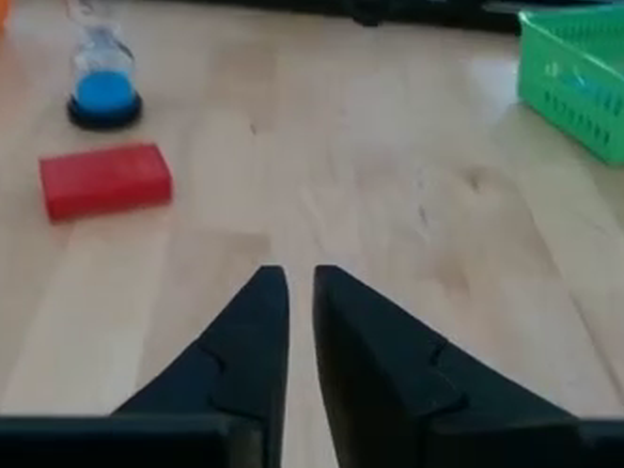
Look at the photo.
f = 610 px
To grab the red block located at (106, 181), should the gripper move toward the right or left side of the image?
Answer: Left
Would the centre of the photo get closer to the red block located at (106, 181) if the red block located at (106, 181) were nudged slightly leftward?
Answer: No
